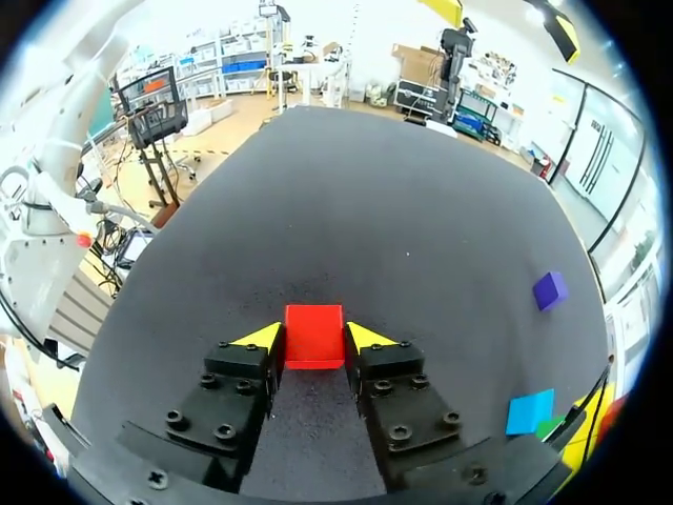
Question: Is distance camera to the spot at pixel (400, 346) smaller than 10 cm? Answer yes or no.
Answer: yes

Question: Estimate how far from the lens the red cube at (314, 336) is. Give it in cm. Just the number.
Answer: 10.1

Question: Is the spot at pixel (363, 61) nearer to the point the photo was taken from than the spot at pixel (496, 168)? Answer yes or no.
Answer: no

Question: Tell me how far into the scene the spot at pixel (411, 84) sits, measured from the camera. Give it in cm. Just the number.
Answer: 240.6

